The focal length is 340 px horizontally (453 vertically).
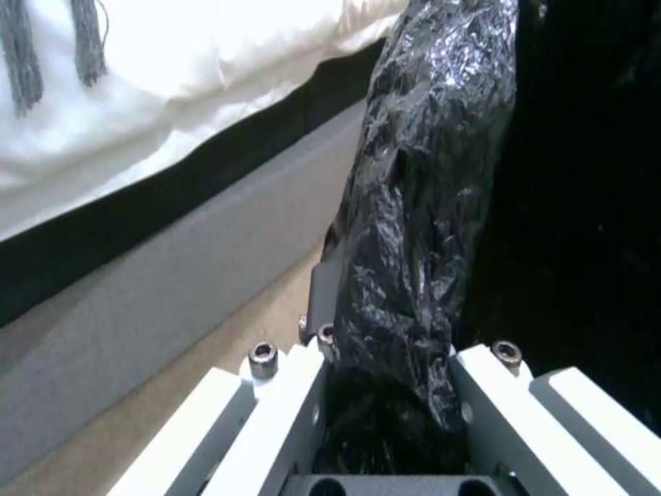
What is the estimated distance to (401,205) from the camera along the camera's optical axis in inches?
3.70

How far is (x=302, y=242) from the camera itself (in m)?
0.695

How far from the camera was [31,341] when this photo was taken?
34.8cm

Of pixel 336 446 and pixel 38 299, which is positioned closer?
pixel 336 446

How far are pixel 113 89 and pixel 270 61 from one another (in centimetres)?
20.6

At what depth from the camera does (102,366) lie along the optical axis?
417 millimetres

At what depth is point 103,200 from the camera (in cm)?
33.2

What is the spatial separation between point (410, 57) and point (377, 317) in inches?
2.51

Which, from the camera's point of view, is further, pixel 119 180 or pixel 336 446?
pixel 119 180

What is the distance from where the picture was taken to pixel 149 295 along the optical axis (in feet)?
1.418

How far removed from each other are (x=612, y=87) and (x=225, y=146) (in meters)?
0.413

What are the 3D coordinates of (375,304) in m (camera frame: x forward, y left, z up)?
(0.092, -0.012, -0.011)

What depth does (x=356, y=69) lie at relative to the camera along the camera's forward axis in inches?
28.75

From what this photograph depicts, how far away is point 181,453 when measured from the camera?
0.229ft

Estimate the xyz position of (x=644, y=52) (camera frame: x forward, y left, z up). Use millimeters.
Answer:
(142, -132, 63)

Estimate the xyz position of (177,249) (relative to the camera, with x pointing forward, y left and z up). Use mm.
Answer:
(444, 206, 0)

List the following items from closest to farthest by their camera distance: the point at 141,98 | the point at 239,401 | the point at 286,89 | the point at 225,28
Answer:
the point at 239,401
the point at 141,98
the point at 225,28
the point at 286,89

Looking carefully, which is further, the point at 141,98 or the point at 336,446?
the point at 141,98

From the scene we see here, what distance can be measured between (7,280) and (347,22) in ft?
1.662

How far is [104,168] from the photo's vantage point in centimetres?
28.9

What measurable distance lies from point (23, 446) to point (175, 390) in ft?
0.539

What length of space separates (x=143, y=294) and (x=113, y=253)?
0.068 m

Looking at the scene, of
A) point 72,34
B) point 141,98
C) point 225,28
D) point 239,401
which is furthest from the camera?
point 225,28
